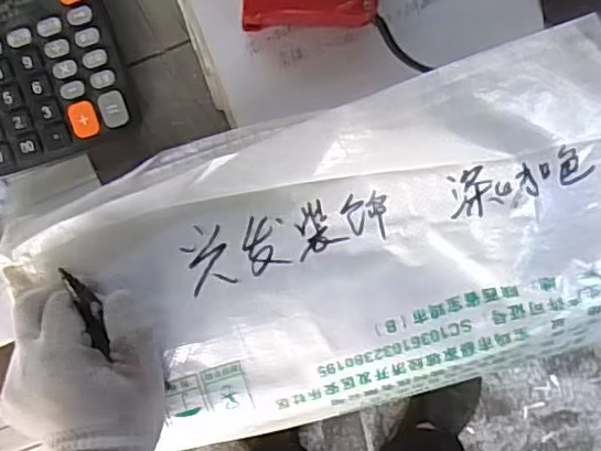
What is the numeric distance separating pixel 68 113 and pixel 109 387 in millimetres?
186

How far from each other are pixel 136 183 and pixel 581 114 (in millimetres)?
288

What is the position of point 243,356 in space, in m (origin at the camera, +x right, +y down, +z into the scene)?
(-0.042, 0.095, 0.474)

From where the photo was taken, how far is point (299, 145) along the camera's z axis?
1.412 ft

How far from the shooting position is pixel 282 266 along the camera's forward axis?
1.524 ft

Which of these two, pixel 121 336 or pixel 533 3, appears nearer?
pixel 121 336

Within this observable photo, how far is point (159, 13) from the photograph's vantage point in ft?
1.488

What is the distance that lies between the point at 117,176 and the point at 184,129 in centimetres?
5.8

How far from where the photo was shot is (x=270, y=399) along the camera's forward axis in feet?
1.571

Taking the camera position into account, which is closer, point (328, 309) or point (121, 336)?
point (121, 336)

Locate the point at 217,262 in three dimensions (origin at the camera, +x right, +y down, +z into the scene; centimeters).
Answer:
(-5.8, 2.6, 46.1)

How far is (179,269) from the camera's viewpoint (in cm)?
46.0

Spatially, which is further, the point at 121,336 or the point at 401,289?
the point at 401,289

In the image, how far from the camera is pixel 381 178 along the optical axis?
451 millimetres

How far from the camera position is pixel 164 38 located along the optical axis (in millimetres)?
456

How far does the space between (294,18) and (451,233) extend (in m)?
0.174

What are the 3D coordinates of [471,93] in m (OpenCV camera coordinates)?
(0.101, -0.078, 0.420)

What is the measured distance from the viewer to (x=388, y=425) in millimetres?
1123

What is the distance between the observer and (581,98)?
1.417ft

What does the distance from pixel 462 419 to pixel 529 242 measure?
719 mm

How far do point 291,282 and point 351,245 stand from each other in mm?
49
